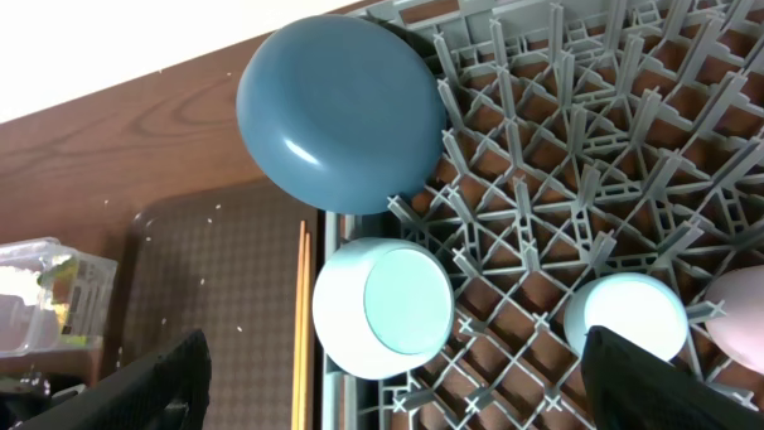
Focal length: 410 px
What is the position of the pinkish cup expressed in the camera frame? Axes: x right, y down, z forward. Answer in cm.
(21.6, 7.2, 24.2)

